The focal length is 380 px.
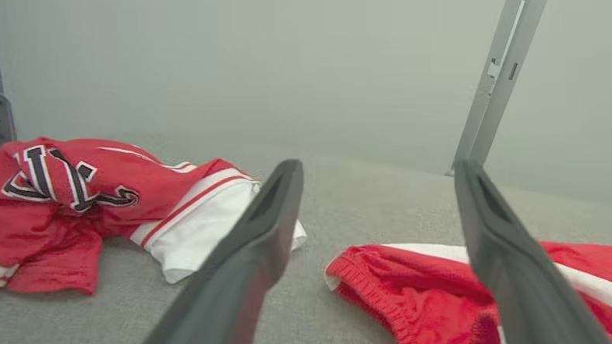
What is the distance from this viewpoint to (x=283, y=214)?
91 millimetres

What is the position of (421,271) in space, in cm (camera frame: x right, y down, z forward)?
(9.1, 7.9, 29.3)

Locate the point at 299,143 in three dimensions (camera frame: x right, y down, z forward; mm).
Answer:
(-12, -62, 844)

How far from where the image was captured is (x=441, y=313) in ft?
0.924

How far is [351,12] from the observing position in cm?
71.2

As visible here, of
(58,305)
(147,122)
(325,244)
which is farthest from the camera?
(147,122)

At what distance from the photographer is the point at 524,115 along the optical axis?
764 mm

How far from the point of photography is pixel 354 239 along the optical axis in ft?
1.198

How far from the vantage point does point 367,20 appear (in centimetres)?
71.5

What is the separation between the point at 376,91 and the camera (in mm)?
776

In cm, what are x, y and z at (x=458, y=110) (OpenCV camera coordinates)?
(32.7, -13.2, 77.4)

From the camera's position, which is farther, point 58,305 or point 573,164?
point 573,164

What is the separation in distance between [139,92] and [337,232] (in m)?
0.632

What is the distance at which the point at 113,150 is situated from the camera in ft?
1.110

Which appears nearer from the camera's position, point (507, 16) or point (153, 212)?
point (153, 212)

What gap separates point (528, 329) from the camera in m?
0.061

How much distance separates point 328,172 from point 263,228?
1.318 ft

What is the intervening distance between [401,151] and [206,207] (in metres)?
0.577

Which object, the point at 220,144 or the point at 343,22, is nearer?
the point at 220,144

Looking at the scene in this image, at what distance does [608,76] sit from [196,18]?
84.9cm

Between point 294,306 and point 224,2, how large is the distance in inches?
24.56

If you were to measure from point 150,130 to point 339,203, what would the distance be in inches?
23.47

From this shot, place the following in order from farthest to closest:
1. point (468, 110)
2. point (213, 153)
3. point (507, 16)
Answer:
point (468, 110), point (507, 16), point (213, 153)
